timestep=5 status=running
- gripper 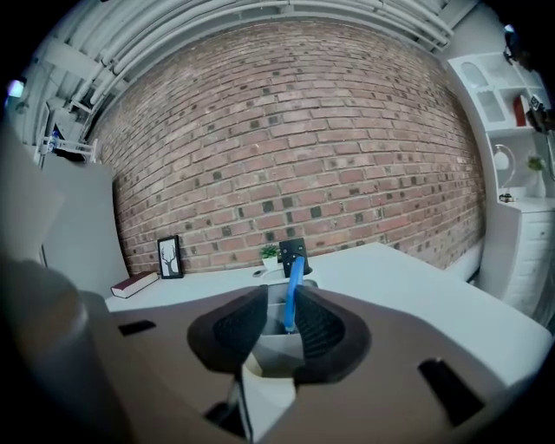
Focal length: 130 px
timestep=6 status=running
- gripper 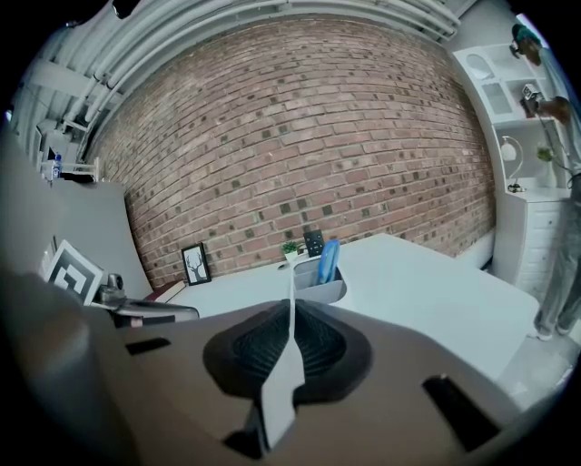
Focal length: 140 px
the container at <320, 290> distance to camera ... 0.218 m
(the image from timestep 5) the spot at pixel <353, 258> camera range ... 0.409 m
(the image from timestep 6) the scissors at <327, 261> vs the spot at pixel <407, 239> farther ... the spot at pixel <407, 239>
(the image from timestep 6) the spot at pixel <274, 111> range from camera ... 0.527 m
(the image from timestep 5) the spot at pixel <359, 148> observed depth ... 0.470 m
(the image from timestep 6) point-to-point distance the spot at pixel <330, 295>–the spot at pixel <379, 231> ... 0.559 m
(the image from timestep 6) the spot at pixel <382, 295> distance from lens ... 0.249 m
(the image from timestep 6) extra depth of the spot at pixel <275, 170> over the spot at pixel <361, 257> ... 0.135 m
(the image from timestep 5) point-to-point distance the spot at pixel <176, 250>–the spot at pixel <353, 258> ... 0.754 m
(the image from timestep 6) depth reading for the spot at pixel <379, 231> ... 0.619 m
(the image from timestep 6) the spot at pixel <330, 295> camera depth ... 0.218 m
